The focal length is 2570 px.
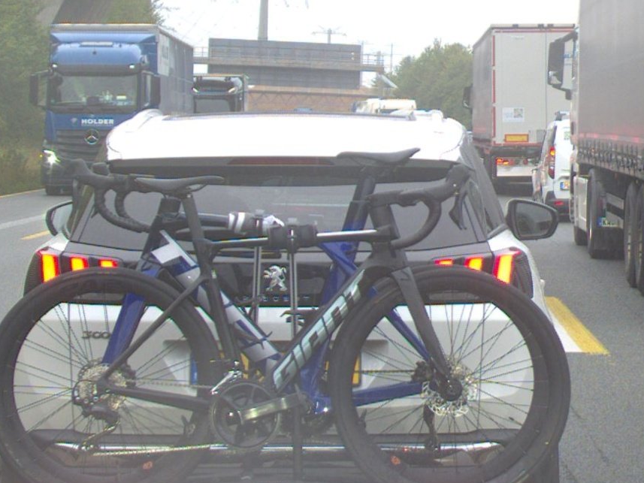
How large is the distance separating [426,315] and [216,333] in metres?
0.67

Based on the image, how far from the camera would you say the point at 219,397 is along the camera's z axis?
24.4ft

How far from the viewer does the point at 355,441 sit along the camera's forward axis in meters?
7.17

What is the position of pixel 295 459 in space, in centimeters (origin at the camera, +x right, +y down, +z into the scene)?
(-7, 60, 715)

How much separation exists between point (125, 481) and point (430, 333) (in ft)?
3.09

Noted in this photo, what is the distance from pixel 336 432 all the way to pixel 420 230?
61cm

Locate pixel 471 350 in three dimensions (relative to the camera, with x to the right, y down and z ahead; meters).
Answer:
(0.45, 0.33, 7.74)

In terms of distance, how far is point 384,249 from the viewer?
23.9ft

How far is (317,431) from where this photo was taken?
7207mm

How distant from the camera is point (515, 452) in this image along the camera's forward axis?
7122 millimetres

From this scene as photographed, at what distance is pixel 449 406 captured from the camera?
287 inches

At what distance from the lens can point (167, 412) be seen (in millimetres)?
7174

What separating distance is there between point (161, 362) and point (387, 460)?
90 cm

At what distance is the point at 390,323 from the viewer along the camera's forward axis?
717 centimetres

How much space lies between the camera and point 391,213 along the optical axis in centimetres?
718

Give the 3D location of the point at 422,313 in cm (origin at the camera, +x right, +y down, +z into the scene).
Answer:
(28, 20, 719)

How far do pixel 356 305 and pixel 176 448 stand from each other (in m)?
0.68

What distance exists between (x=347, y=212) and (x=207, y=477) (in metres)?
0.83
